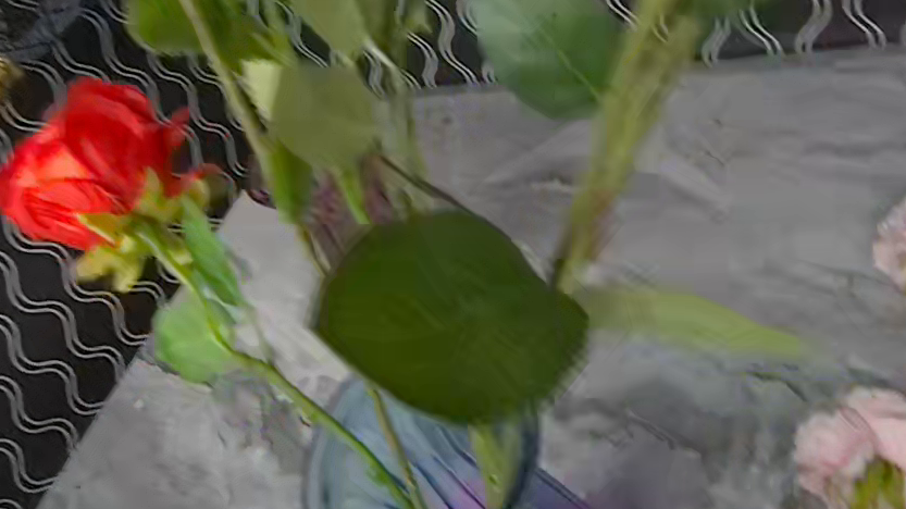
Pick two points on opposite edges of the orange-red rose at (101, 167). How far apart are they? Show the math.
Physical size ~ 6.7 cm
Opposite edges: (37, 239), (154, 110)
Apparent size = sqrt((154 - 37)**2 + (239 - 110)**2) = 174 px
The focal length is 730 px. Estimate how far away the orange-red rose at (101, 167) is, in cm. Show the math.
Depth = focal length * physical size / apparent size = 730 * 6.7 / 174 = 28.1 cm
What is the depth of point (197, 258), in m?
0.30
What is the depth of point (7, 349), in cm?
72.4
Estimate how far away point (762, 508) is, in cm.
43.1
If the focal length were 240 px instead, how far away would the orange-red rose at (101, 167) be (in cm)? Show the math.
Depth = focal length * physical size / apparent size = 240 * 6.7 / 174 = 9.2 cm
